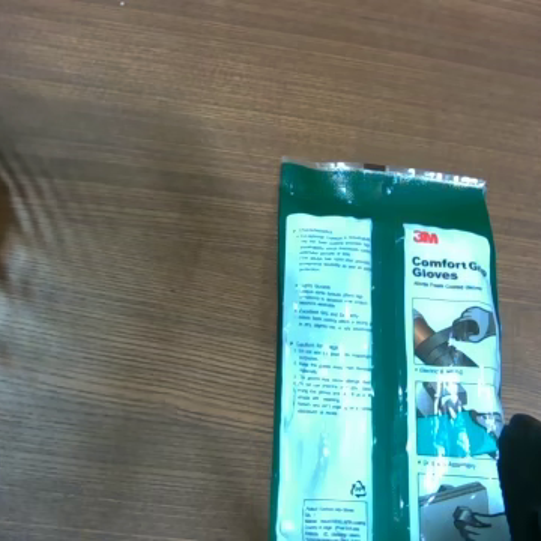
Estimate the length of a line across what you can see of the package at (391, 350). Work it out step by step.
Real size: about 12.3 cm
Edges: (280, 350), (498, 350)
Apparent size = 498 - 280 = 218 px
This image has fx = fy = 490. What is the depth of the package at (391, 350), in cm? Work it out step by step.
Distance from the camera = focal length * real size / apparent size = 490 * 12.3 / 218 = 27.6 cm
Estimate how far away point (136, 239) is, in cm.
29.0
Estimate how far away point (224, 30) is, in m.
0.35
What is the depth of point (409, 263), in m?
0.28
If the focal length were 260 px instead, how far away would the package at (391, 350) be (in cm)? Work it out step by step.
Distance from the camera = focal length * real size / apparent size = 260 * 12.3 / 218 = 14.7 cm
